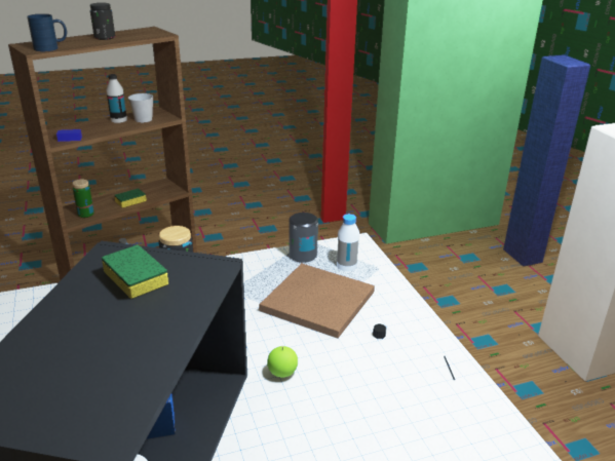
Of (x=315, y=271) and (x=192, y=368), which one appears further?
(x=315, y=271)

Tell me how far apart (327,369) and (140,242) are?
1.812 m

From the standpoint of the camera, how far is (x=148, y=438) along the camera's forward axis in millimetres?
1064

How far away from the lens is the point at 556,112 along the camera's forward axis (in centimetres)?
237.3

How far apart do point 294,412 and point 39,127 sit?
1464 mm

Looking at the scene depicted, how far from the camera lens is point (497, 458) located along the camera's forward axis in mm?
1051

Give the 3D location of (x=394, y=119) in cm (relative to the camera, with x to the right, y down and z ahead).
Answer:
(36.5, -46.3, 259.7)

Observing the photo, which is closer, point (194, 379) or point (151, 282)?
point (151, 282)

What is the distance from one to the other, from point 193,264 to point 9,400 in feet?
1.214

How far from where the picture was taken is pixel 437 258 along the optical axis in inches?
109.06

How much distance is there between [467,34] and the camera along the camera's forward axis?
2.492 meters

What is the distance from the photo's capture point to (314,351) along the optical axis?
50.59 inches

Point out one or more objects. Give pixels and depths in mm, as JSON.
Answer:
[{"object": "bottle", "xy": [348, 244], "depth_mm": 1513}, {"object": "sponge", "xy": [135, 271], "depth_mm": 994}, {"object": "can", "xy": [303, 236], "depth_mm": 1542}, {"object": "box", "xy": [317, 300], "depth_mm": 1405}]

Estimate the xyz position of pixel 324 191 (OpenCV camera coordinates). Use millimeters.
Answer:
(83, -185, 2951)

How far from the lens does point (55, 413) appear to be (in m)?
0.768

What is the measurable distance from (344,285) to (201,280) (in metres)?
0.507

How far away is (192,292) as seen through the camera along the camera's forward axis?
3.270 ft
